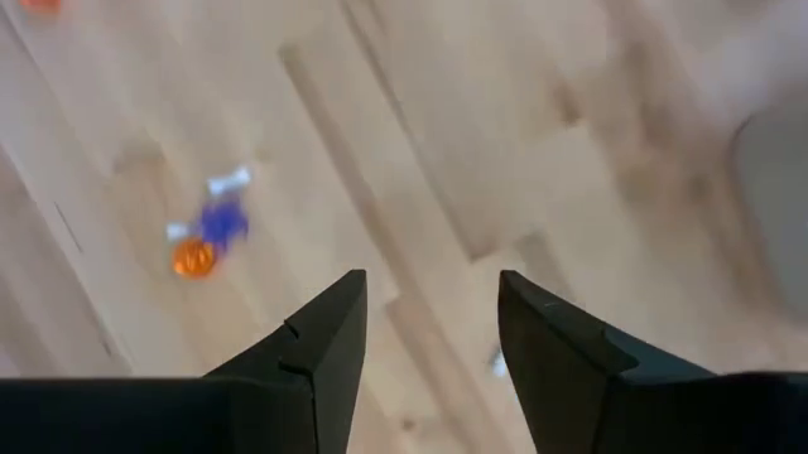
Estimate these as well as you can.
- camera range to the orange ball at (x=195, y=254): 24 cm.
